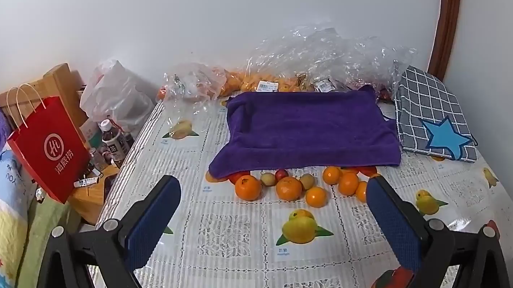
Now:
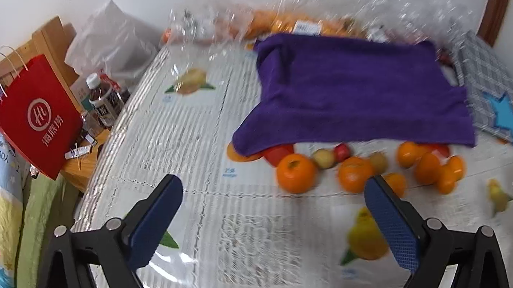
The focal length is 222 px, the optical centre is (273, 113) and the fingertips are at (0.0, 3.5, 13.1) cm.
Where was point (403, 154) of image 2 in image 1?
[328, 175]
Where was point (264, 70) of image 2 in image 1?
[232, 121]
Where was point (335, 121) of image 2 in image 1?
[276, 155]
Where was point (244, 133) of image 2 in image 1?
[216, 164]
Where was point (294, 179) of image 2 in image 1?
[245, 191]
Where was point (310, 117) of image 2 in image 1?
[260, 153]
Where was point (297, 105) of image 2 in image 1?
[252, 145]
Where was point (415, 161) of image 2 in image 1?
[338, 180]
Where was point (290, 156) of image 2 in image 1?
[243, 176]
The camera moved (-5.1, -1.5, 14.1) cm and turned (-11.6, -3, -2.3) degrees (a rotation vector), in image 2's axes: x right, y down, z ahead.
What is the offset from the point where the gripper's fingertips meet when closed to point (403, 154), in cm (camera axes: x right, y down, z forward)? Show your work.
Match in image 1: (328, 175)
Lens distortion: too large to triangulate
Depth ≈ 23.7 cm
Right of the camera ≈ 16.1 cm
Down from the camera ≈ 5.1 cm
Offset = (right, down, depth) − fingertips = (16.1, 5.1, 23.7) − (0.0, 3.5, 13.1) = (16.1, 1.6, 10.6) cm
Between the fingers? no
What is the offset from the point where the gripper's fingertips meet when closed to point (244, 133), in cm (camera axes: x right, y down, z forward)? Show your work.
Match in image 1: (216, 164)
Lens distortion: too large to triangulate
Depth ≈ 25.7 cm
Right of the camera = (x − centre x) × depth ÷ focal length = (244 − 273) × 25.7 ÷ 222 = -3.4 cm
Down from the camera = (y − centre y) × depth ÷ focal length = (133 − 113) × 25.7 ÷ 222 = 2.3 cm
Offset = (right, down, depth) − fingertips = (-3.4, 2.3, 25.7) − (0.0, 3.5, 13.1) = (-3.4, -1.2, 12.6) cm
Between the fingers? no
